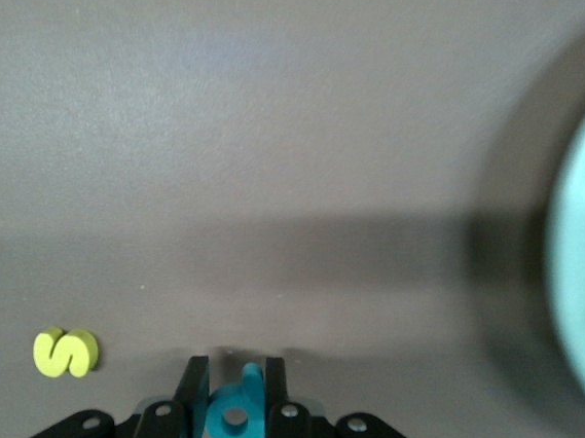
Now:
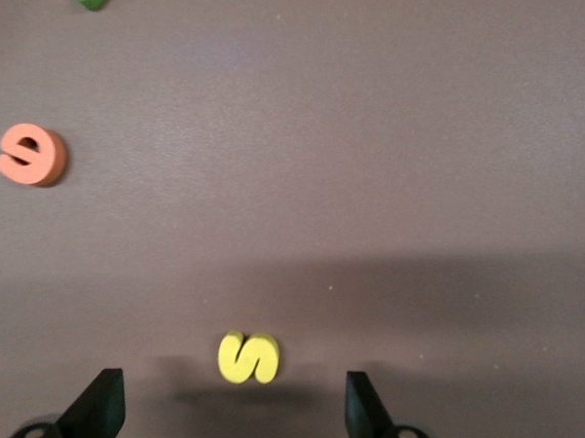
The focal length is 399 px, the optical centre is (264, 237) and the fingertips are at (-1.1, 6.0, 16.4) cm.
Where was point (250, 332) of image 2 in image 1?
[69, 327]
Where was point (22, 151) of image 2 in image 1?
out of view
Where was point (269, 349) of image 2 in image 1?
[82, 345]
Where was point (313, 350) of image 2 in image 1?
[129, 344]
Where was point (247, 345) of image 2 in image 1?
[60, 342]
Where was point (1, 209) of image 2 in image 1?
out of view
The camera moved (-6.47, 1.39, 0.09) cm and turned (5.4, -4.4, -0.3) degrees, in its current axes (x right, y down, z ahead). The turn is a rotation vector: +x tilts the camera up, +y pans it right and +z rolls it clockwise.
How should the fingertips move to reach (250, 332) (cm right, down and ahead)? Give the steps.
In image 1: (69, 327)
Lens distortion: small
Corrected for the turn = (69, 327) rotated by (-5.4, 4.4, 0.3) degrees = (101, 363)
Parallax in x = 101 - 250 = -149 px
Pixels from centre = 101 - 264 = -163 px
Depth = (focal length × move right - pixels from centre × move ahead) / parallax = (399 × (-6.47) - (-163) × 0.09) / (-149) = (-2581.53 - (-14.67)) / (-149) = -2566.86 / (-149) = 17.2 cm
Right of the camera = (x - centre x) × depth / focal length = (250 - 264) × 17.2 / 399 = -0.6 cm
Down from the camera = (y - centre y) × depth / focal length = (332 - 237) × 17.2 / 399 = 4.1 cm
Offset = (right, down, depth) - fingertips = (-0.6, 4.1, 17.2) - (-1.1, 6.0, 16.4) = (0.5, -1.9, 0.8) cm
If I closed now, would that point be between the fingertips? maybe
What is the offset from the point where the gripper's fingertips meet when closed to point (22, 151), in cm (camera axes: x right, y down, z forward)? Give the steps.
In image 1: out of view, so can't triangulate
Depth by eye ≈ 16.8 cm
Right of the camera = (x - centre x) × depth / focal length = (22 - 264) × 16.8 / 399 = -10.2 cm
Down from the camera = (y - centre y) × depth / focal length = (151 - 237) × 16.8 / 399 = -3.6 cm
Offset = (right, down, depth) - fingertips = (-10.2, -3.6, 16.8) - (-1.1, 6.0, 16.4) = (-9.1, -9.6, 0.4) cm
If I closed now, would that point be between the fingertips? no
